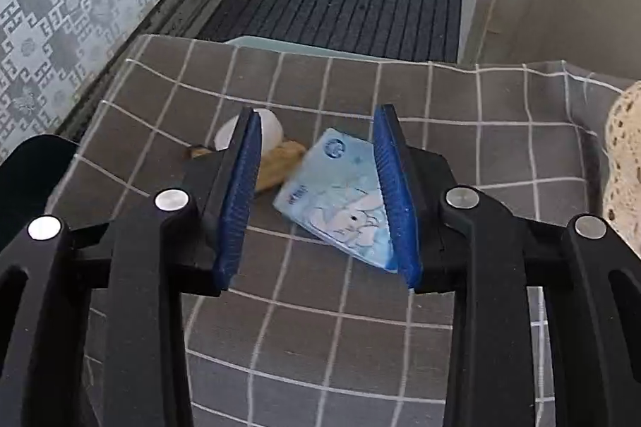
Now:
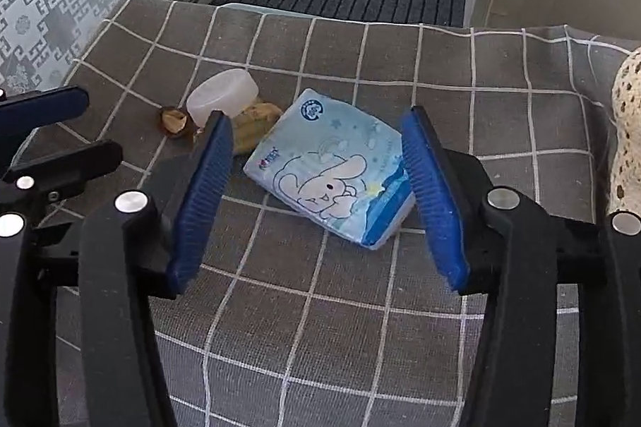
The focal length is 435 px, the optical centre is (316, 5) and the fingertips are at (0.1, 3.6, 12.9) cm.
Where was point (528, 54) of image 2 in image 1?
[529, 89]
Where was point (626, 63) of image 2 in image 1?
[618, 101]
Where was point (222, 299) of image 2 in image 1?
[262, 323]
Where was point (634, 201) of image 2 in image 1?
[623, 223]
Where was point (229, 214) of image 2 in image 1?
[260, 244]
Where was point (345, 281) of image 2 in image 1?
[371, 301]
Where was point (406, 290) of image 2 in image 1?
[424, 306]
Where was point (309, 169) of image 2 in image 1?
[334, 203]
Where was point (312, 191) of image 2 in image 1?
[338, 223]
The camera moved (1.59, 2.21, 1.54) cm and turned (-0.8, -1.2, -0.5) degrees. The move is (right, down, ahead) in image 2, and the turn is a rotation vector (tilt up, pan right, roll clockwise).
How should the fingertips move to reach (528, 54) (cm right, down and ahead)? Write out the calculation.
In image 1: (529, 89)
Lens distortion: too large to triangulate
Estimated depth ≈ 23.0 cm
Right of the camera ≈ 12.3 cm
Down from the camera ≈ 2.9 cm
From the fingertips = (right, down, depth) − fingertips = (12.3, 2.9, 23.0) − (0.1, 3.6, 12.9) = (12.2, -0.7, 10.1) cm
Between the fingers? no
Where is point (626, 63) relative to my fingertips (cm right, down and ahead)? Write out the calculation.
In image 1: (618, 101)
Lens distortion: too large to triangulate
Estimated depth ≈ 16.4 cm
Right of the camera ≈ 14.5 cm
Down from the camera ≈ 2.7 cm
From the fingertips = (right, down, depth) − fingertips = (14.5, 2.7, 16.4) − (0.1, 3.6, 12.9) = (14.4, -0.9, 3.5) cm
Between the fingers? no
